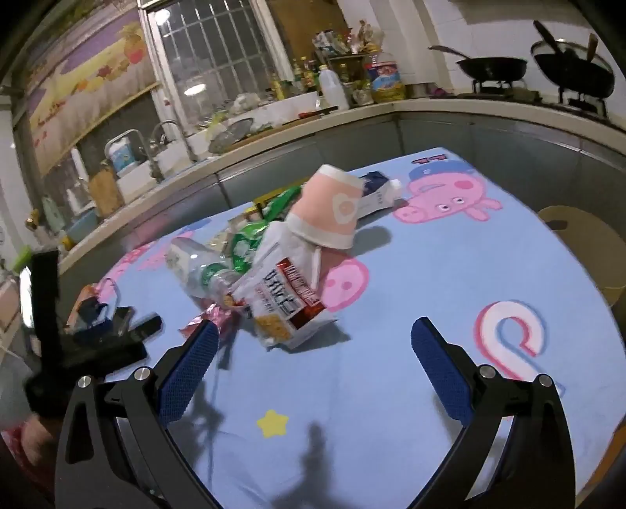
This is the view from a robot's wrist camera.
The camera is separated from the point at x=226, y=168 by 733 millimeters.
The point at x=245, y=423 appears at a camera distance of 145 millimeters.
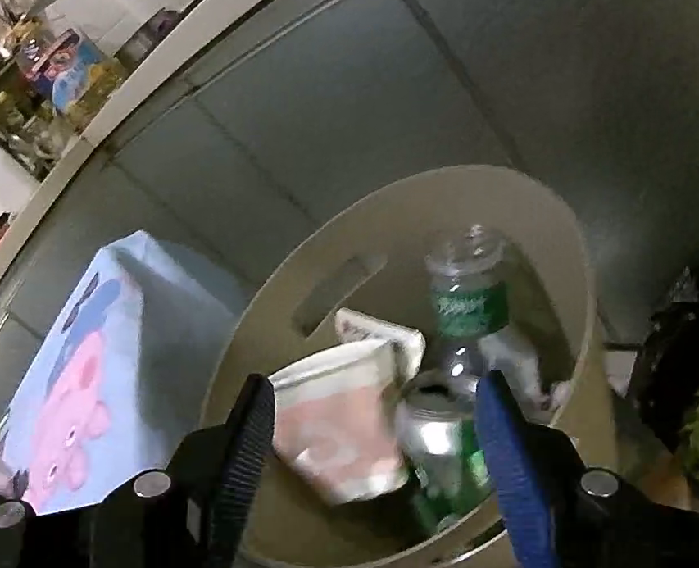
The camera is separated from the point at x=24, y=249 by 801 millimeters.
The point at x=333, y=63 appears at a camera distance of 479 millimeters.
